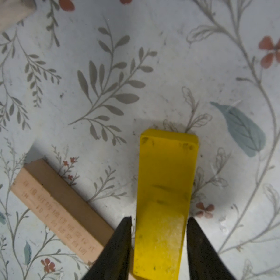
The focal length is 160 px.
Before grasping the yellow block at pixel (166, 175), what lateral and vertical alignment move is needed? 0.002 m right and 0.035 m up should do it.
